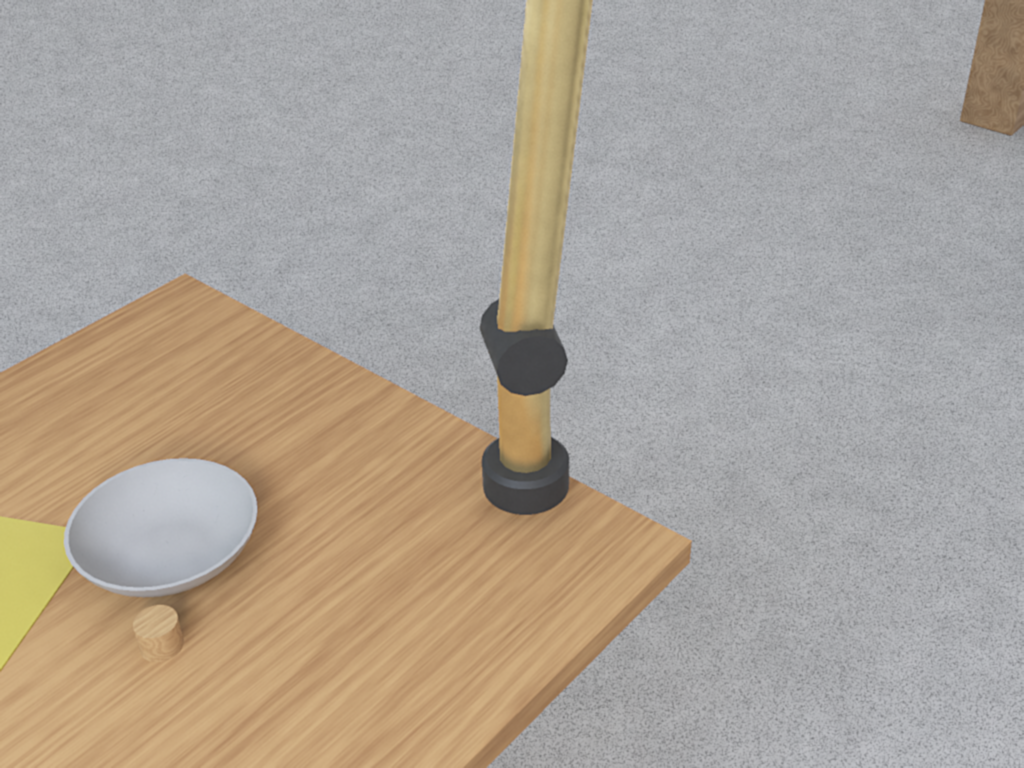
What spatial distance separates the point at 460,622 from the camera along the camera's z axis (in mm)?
902

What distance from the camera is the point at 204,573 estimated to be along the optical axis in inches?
35.36

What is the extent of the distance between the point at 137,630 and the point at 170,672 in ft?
0.120

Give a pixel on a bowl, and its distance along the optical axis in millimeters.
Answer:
(161, 527), 981 millimeters

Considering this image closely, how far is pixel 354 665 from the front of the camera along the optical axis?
87.4cm

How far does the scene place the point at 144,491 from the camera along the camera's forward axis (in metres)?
0.993

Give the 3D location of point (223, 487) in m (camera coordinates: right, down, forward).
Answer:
(-0.225, 0.081, 0.989)

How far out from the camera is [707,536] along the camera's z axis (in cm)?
190.7

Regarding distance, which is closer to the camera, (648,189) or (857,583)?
(857,583)

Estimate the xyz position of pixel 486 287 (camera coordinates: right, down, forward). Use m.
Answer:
(-0.049, -0.187, 2.460)

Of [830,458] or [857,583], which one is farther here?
[830,458]

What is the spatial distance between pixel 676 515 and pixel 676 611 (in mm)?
196

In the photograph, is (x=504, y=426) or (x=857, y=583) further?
(x=857, y=583)

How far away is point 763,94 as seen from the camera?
10.208 ft

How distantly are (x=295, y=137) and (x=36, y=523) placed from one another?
211.6cm

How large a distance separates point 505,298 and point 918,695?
105.5 centimetres

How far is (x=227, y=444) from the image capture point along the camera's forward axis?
1064 mm

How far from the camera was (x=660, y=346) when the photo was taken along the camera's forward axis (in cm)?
229.3
